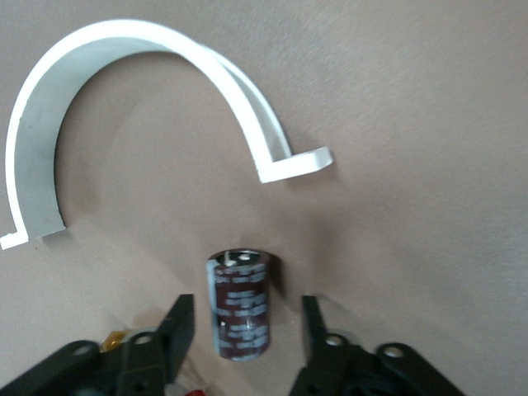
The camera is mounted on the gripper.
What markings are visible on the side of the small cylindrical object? The side of the cylinder bears several rows of light-coloured printed markings.
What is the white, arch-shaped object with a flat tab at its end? A curved bracket or clamp
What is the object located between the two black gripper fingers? An electrolytic capacitor
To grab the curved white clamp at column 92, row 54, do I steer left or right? Left
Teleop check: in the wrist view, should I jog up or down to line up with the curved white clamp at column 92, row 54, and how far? Up by 5.4 inches
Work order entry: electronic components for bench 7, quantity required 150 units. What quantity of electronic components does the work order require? The work order requires 150 units.
